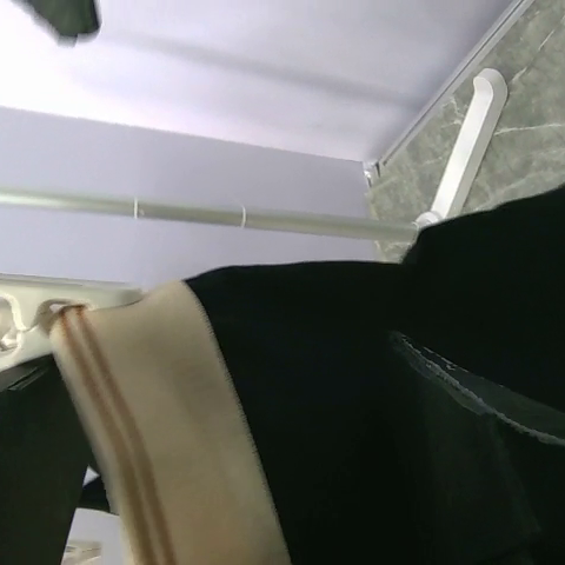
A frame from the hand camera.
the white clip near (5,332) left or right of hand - left
